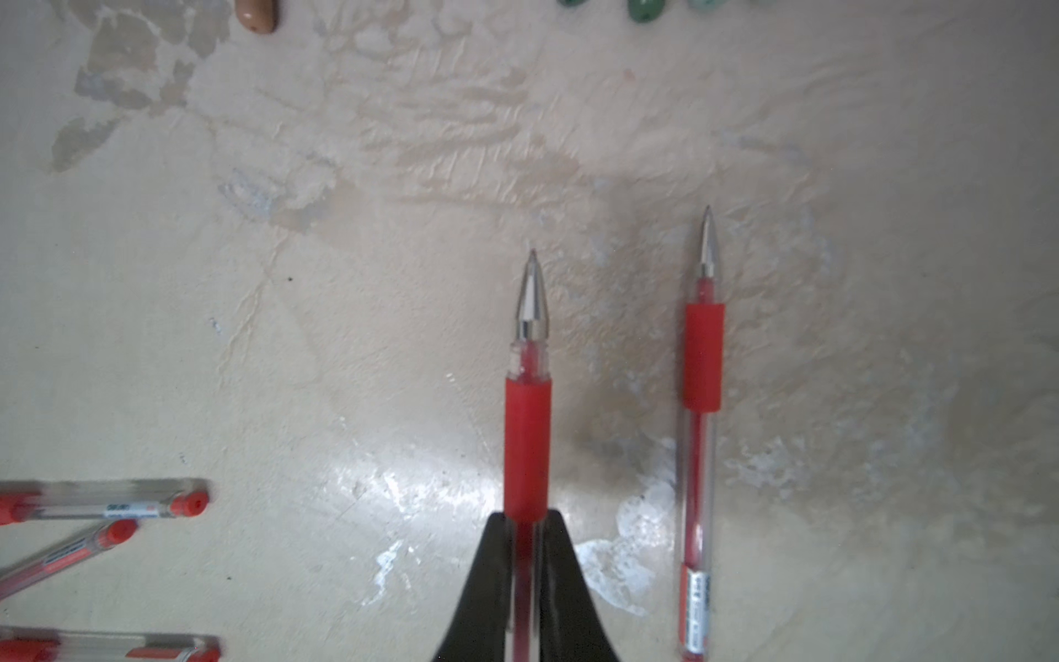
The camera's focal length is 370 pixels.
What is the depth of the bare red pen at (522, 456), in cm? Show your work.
True size ~ 1.0 cm
Edge pixels: (504, 456), (549, 457)
Size in the image = sqrt((549 - 504)**2 + (457 - 456)**2) = 45 px
Depth = focal length * true size / size in the image = 370 * 1.0 / 45 = 8.2 cm
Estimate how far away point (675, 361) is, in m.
0.116
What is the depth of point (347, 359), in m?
0.133
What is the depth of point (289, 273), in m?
0.133
